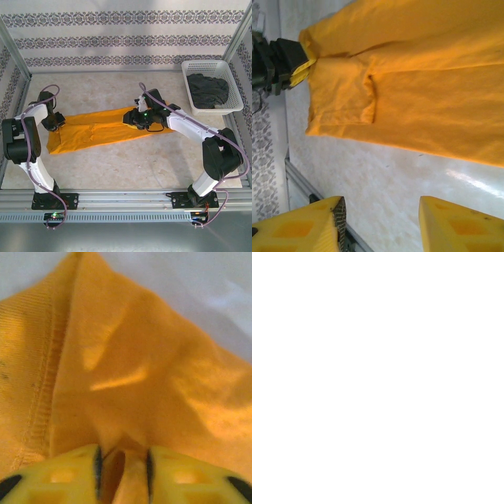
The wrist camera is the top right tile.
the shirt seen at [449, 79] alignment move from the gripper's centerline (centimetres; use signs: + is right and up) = (6.8, 2.7)
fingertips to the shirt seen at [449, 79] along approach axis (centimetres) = 13.8
